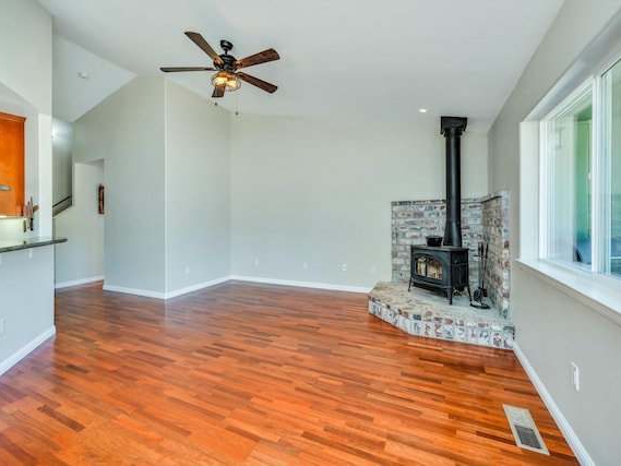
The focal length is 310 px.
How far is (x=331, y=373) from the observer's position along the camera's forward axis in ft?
8.32

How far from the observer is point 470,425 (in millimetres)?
1880

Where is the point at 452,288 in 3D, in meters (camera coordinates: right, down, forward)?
(1.71, 0.67, 3.71)

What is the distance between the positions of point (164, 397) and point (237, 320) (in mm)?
1723

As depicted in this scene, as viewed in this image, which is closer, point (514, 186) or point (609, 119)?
point (609, 119)

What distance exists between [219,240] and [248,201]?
3.15 ft

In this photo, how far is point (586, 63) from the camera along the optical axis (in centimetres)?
171

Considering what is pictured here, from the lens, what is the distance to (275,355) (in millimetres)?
2894

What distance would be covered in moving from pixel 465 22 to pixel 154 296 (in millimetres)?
5222

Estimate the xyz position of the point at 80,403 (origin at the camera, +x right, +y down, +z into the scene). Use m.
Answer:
(-1.58, 1.17, 2.13)

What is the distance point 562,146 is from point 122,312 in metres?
5.18

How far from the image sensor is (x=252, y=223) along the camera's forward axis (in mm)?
6217

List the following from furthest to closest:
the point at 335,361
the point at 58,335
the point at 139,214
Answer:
the point at 139,214 → the point at 58,335 → the point at 335,361

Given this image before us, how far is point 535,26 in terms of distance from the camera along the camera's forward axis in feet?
6.87

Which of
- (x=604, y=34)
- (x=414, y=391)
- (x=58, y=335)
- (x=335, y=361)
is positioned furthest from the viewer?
(x=58, y=335)

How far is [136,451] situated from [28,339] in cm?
217

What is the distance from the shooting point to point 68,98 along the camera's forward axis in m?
5.26

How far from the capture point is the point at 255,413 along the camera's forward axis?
79.2 inches

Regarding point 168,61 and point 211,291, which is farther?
point 211,291

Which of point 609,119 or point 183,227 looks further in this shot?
point 183,227

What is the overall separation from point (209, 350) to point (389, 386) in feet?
5.60

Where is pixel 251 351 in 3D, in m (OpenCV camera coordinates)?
(-0.56, 1.14, 2.96)

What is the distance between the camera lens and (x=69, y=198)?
21.2 ft
